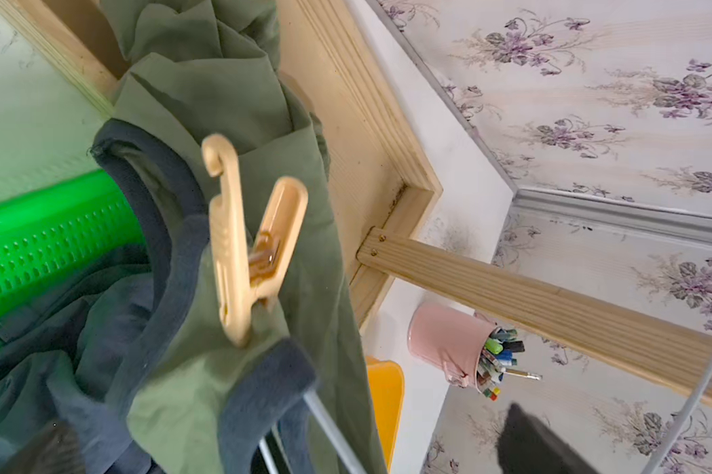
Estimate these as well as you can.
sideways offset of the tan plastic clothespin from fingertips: Left by 0.015m
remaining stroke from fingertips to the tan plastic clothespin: 0.063m
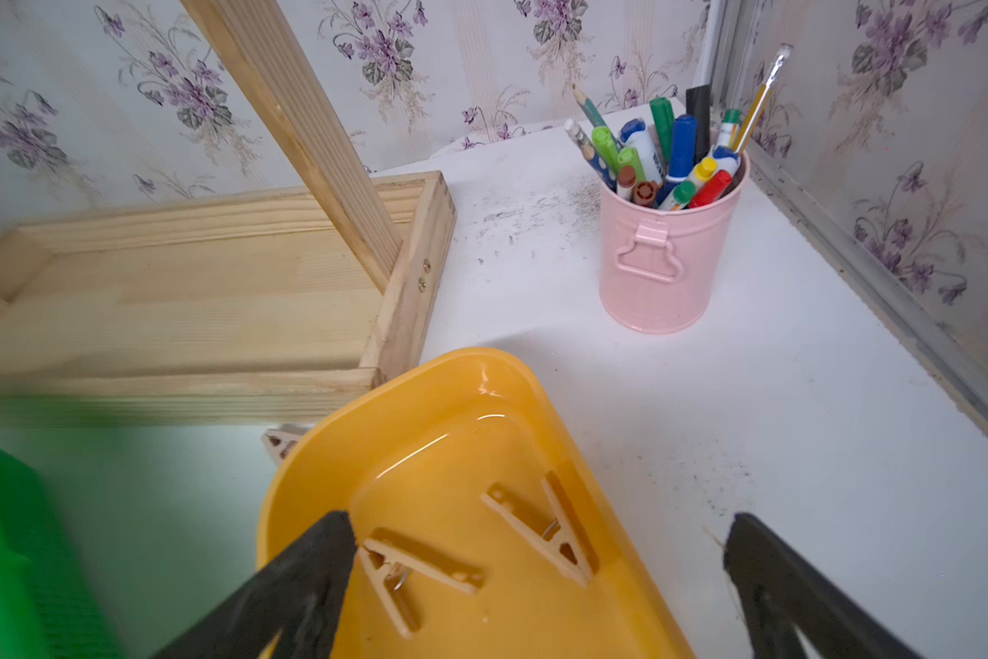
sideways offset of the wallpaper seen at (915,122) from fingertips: Right by 0.319m
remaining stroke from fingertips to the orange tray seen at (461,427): 0.150m
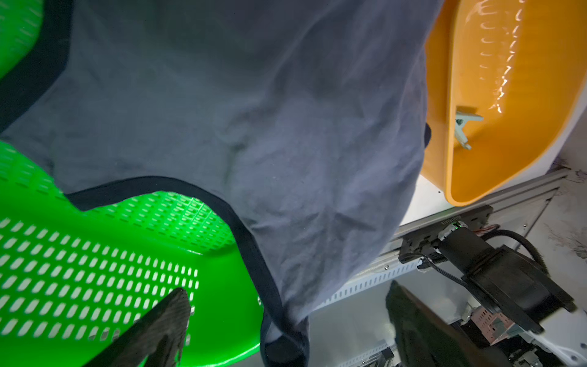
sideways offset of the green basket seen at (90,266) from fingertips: Left by 0.168m
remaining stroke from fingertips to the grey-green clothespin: 0.192m
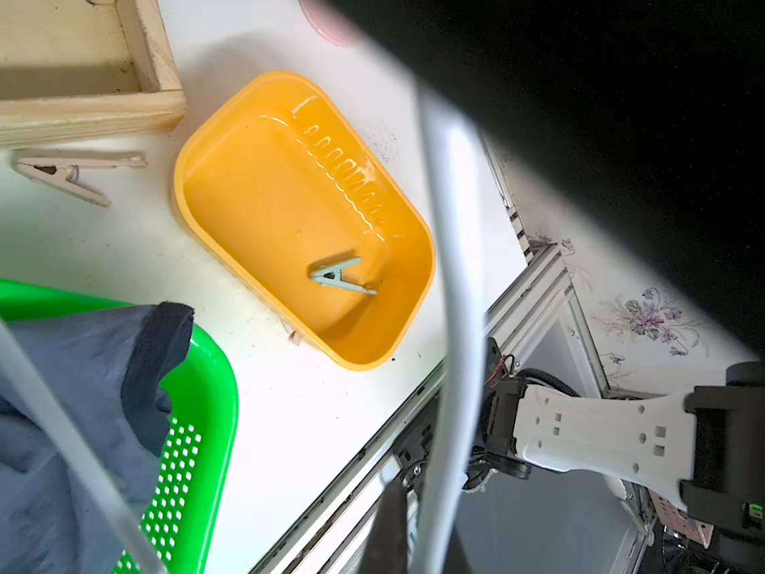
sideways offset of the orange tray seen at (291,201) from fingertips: Left by 0.120m
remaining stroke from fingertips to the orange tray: 0.348m
